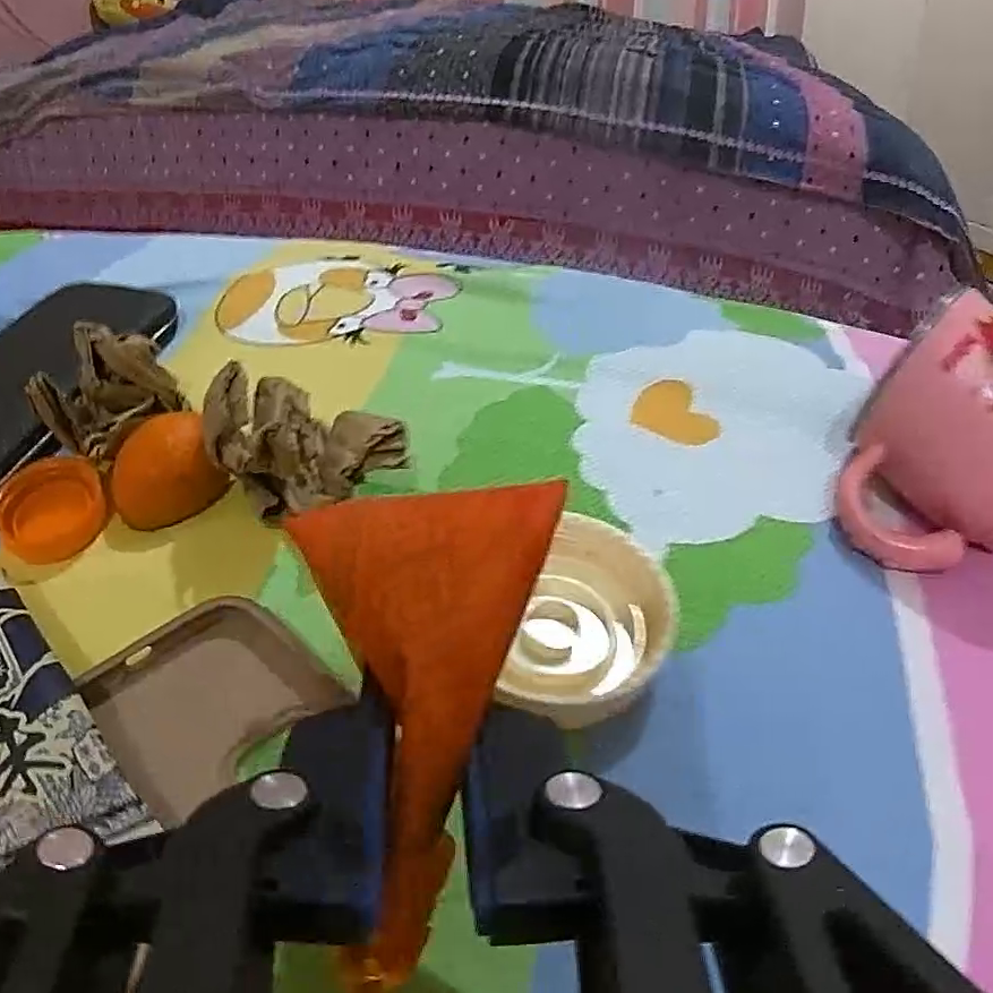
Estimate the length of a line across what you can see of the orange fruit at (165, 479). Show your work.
True size ≈ 3.3 cm
Endpoints: (139, 426), (185, 519)
Size in the image = √((185 - 139)² + (519 - 426)²) = 104 px
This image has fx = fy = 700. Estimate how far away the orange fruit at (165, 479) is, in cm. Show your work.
Distance = focal length · true size / size in the image = 700 · 3.3 / 104 = 22.2 cm
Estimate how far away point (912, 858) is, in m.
0.119
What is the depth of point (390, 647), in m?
0.102
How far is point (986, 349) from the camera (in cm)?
16.5
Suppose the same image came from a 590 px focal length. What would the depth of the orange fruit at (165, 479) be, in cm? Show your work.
Distance = focal length · true size / size in the image = 590 · 3.3 / 104 = 18.7 cm
